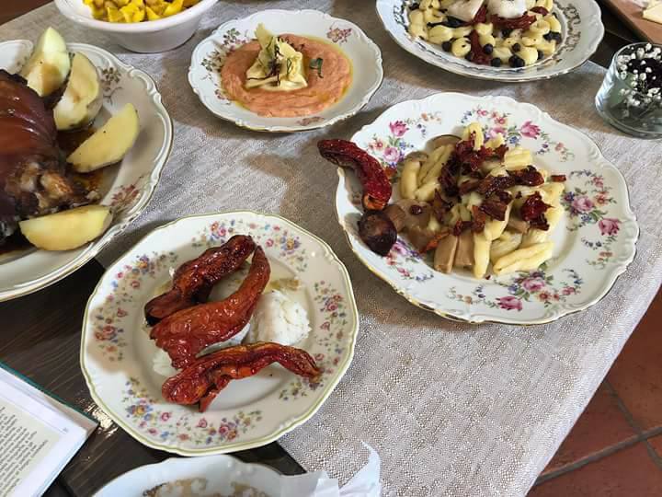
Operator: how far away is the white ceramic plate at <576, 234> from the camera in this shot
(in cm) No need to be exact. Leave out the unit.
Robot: 71
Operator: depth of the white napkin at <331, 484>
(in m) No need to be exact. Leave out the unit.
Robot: 0.55
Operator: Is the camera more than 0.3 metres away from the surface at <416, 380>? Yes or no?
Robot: Yes.
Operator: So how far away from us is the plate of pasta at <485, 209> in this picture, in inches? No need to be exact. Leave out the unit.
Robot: 27
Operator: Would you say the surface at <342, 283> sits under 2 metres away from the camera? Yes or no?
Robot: Yes.
